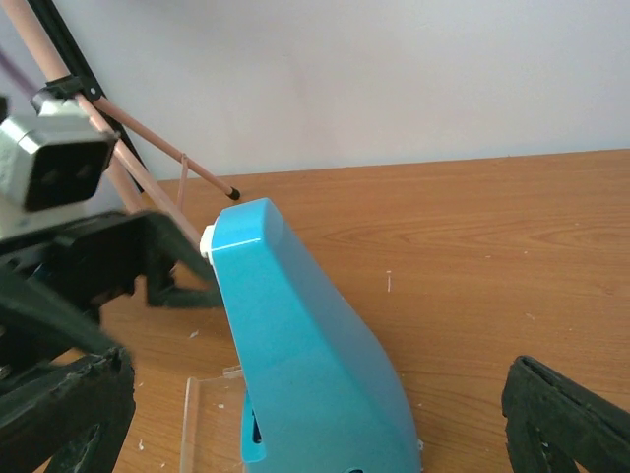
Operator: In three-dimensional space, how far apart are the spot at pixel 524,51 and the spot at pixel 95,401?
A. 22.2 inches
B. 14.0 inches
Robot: A
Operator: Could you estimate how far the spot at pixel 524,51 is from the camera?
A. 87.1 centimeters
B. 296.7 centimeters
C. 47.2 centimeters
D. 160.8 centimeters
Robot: C
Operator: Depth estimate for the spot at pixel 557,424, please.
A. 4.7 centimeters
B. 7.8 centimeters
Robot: B
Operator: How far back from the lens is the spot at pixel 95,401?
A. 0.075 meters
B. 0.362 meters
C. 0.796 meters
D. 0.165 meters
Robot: A
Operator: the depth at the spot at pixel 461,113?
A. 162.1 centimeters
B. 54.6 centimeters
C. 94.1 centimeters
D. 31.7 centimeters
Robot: B
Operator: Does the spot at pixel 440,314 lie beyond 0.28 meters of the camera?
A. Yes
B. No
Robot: A
